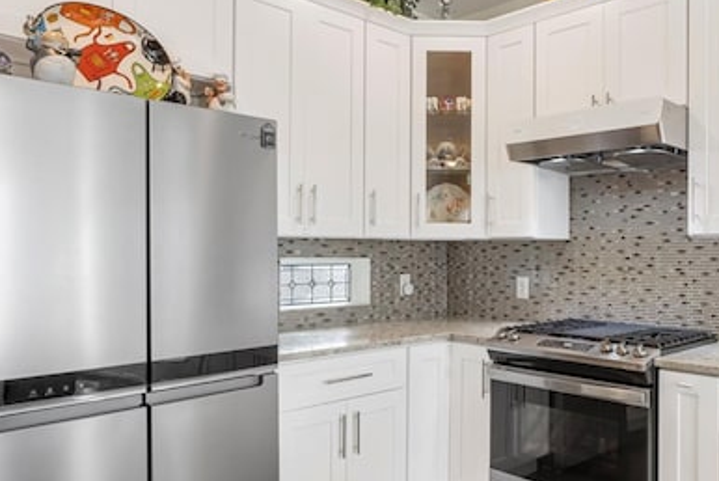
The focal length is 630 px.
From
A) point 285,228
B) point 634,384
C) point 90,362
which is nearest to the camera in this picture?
point 90,362

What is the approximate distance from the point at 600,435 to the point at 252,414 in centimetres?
130

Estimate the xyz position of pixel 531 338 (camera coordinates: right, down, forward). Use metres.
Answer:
(0.73, 0.41, 2.60)

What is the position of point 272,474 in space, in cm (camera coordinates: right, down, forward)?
(-29, 81, 227)

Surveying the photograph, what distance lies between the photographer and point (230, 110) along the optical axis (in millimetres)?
2327

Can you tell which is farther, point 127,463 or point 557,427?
point 557,427

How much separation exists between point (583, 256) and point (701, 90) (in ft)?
3.41

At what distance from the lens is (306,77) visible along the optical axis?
280 centimetres

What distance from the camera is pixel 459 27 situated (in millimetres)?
3159

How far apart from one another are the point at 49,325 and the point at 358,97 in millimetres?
1699

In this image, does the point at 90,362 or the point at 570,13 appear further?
the point at 570,13

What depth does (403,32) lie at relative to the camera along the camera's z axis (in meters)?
3.16

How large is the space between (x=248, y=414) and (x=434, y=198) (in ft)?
4.90

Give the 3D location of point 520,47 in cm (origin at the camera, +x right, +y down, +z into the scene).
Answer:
(79, -94, 298)

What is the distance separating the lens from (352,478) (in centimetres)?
266

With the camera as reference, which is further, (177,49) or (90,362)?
(177,49)

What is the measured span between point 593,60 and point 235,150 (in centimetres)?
161

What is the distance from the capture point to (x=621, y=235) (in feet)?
9.49

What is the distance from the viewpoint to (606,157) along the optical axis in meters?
2.62

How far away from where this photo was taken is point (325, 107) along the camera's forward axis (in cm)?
286

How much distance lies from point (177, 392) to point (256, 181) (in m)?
0.71

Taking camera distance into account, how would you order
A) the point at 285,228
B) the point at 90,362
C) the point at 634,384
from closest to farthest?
1. the point at 90,362
2. the point at 634,384
3. the point at 285,228

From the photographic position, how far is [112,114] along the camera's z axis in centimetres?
190
